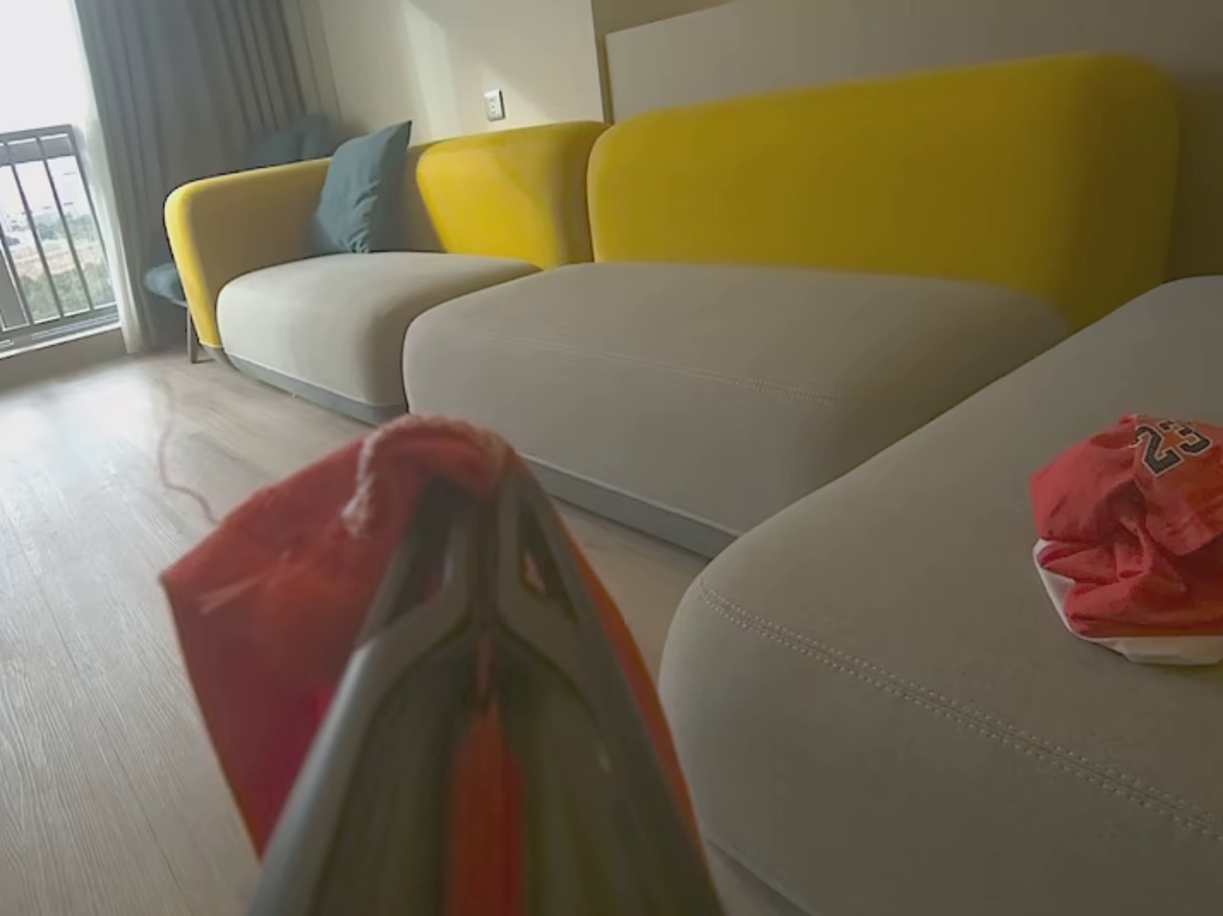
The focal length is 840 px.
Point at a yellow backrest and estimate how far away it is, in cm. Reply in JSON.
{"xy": [975, 172], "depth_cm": 129.7}
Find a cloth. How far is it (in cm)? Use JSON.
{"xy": [1174, 501], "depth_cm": 46.0}
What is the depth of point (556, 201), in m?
2.100
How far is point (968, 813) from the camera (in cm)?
49.8
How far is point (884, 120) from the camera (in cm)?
140.6
